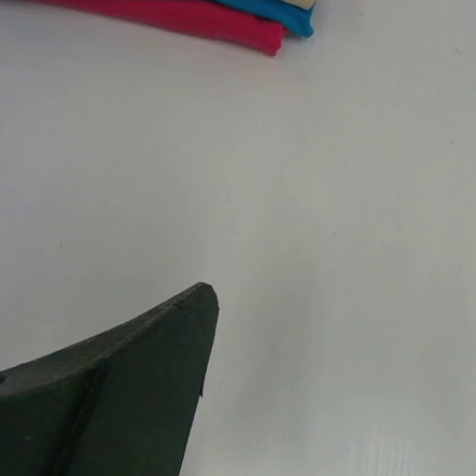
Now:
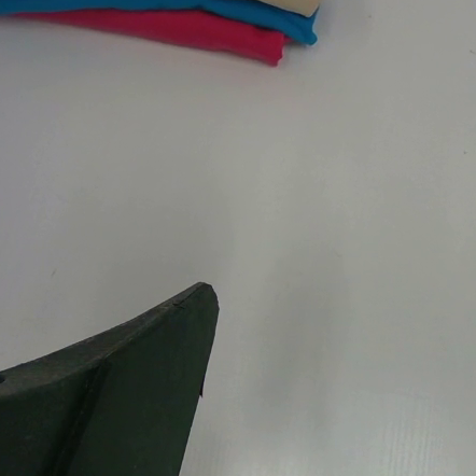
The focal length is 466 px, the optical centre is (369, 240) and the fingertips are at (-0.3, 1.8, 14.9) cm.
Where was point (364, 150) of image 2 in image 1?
[356, 140]
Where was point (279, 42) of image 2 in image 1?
[278, 33]
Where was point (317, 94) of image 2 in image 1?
[312, 85]
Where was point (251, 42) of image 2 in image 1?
[251, 32]
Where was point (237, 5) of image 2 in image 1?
out of view
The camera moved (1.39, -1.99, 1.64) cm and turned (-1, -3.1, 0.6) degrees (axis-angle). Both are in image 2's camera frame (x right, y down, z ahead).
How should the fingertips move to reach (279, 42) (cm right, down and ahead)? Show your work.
Same point in image 1: (278, 33)
Lens distortion: small
Without the rotation = (278, 33) rotated by (1, 3.1, -0.6) degrees = (301, 26)
Shift in x = 301 - 279 = 22 px
Pixels from centre = 301 - 369 = -68 px
Depth = (focal length * move right - pixels from centre * move ahead) / shift = (466 * 1.39 - (-68) * 1.64) / 22 = (647.74 - (-111.52)) / 22 = 759.26 / 22 = 34.5 cm
Right of the camera = (x - centre x) * depth / focal length = (279 - 369) * 34.5 / 466 = -6.7 cm
Down from the camera = (y - centre y) * depth / focal length = (42 - 240) * 34.5 / 466 = -14.7 cm
Offset = (right, down, depth) - fingertips = (-6.7, -14.7, 34.5) - (-0.3, 1.8, 14.9) = (-6.4, -16.5, 19.6) cm
Between the fingers? no
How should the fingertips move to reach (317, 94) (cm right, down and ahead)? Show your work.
Same point in image 1: (312, 85)
Lens distortion: small
Without the rotation = (312, 85) rotated by (1, 3.1, -0.6) degrees = (336, 77)
Shift in x = 336 - 317 = 19 px
Pixels from centre = 336 - 369 = -33 px
Depth = (focal length * move right - pixels from centre * move ahead) / shift = (466 * 1.39 - (-33) * 1.64) / 19 = (647.74 - (-54.12)) / 19 = 701.86 / 19 = 36.9 cm
Right of the camera = (x - centre x) * depth / focal length = (317 - 369) * 36.9 / 466 = -4.1 cm
Down from the camera = (y - centre y) * depth / focal length = (94 - 240) * 36.9 / 466 = -11.6 cm
Offset = (right, down, depth) - fingertips = (-4.1, -11.6, 36.9) - (-0.3, 1.8, 14.9) = (-3.8, -13.4, 22.0) cm
Between the fingers? no
